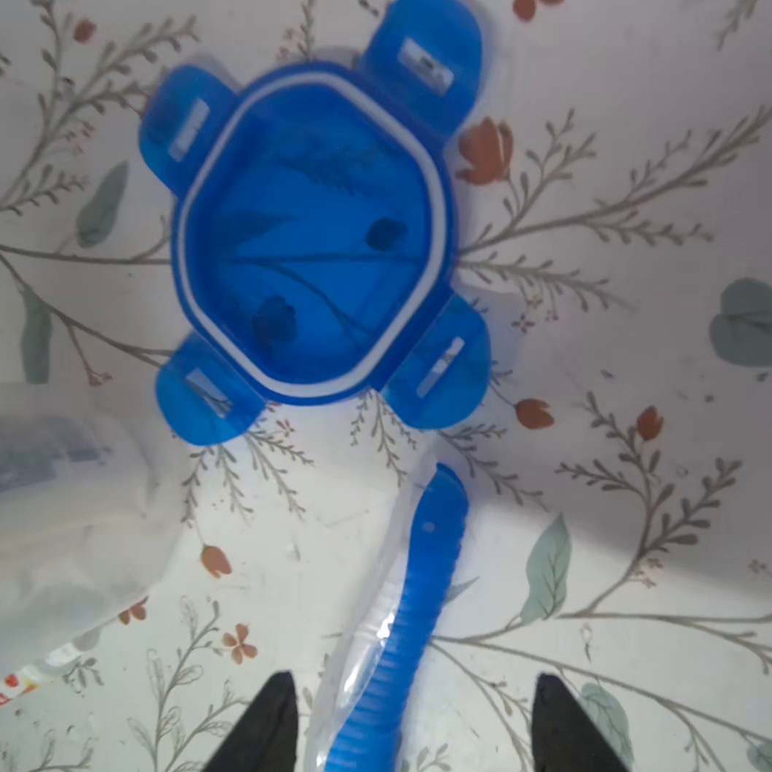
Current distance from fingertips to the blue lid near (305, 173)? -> ~13.2 cm
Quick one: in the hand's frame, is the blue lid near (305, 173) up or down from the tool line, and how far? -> 8.6 cm up
